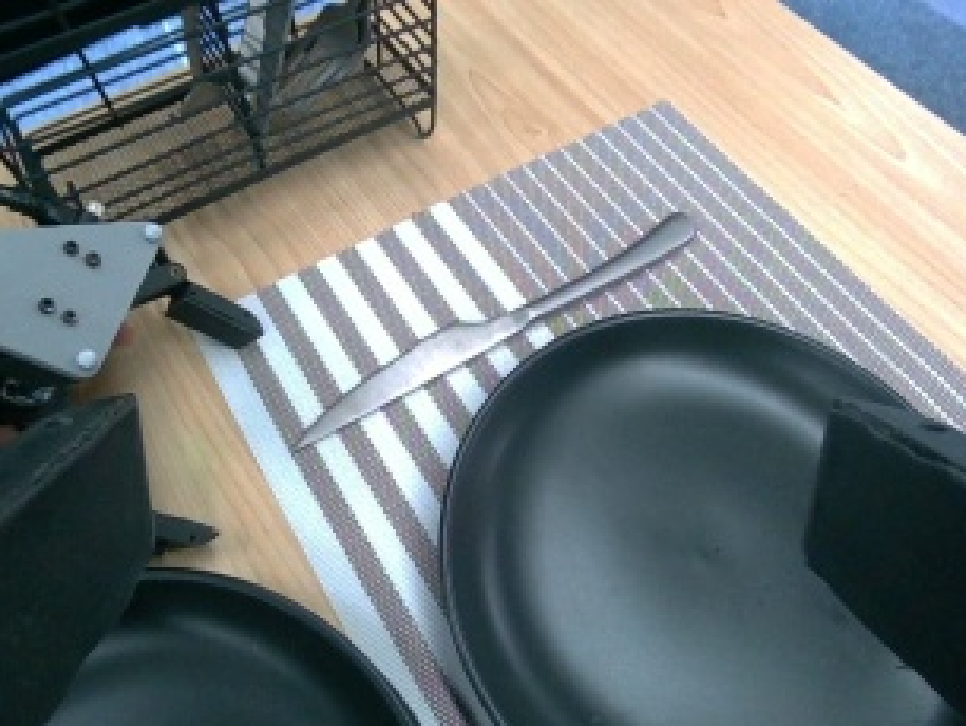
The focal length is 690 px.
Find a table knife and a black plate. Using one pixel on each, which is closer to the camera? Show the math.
Table knife: pixel (505, 324), depth: about 33.3 cm
Black plate: pixel (663, 524), depth: about 28.2 cm
Comparison: 28.2 < 33.3
Closer to the camera: black plate
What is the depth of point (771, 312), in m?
0.34
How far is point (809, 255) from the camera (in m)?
0.35
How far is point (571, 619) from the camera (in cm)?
26.5
